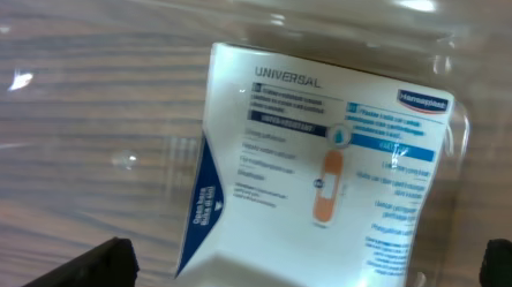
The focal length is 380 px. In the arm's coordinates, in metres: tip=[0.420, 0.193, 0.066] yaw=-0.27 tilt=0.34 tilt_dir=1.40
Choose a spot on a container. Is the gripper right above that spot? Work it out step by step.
Container: at (84, 14)
Going straight down, the gripper lands at: (309, 186)
Offset right in the image ≈ -0.102 m
Offset up in the image ≈ 0.075 m
Image right, in the arm's axes = (cos(yaw), sin(yaw)) = (cos(-0.27), sin(-0.27)) = (0.964, -0.267)
Image up, in the arm's axes = (-sin(yaw), cos(yaw)) = (0.267, 0.964)
Move = offset right × image right + offset up × image up = -0.102 × (0.964, -0.267) + 0.075 × (0.267, 0.964) = (-0.078, 0.100) m
Goal = tip + move = (0.420, 0.193) + (-0.078, 0.100) = (0.342, 0.293) m
Distance to move = √((-0.078)² + 0.100²) = 0.127 m
Lined up (within 0.02 m)? 0.127 ≥ 0.02, so no
